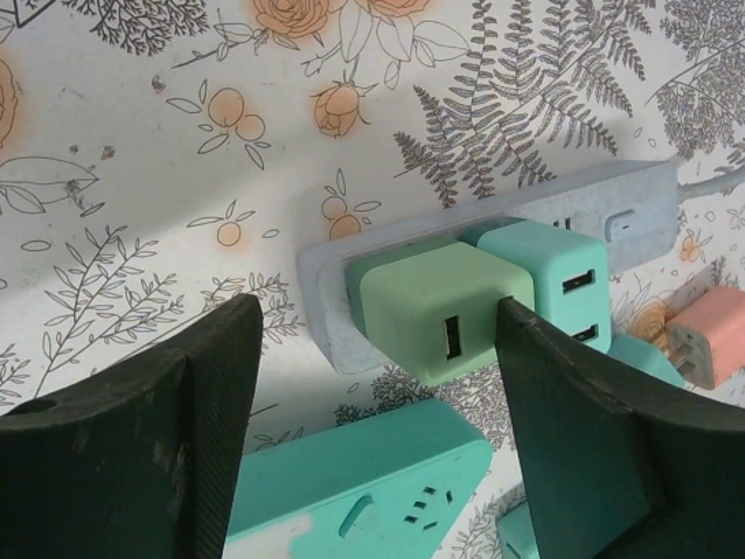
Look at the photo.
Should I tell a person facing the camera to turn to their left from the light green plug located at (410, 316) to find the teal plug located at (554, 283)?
Yes
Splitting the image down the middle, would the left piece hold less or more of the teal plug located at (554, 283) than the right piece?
Less
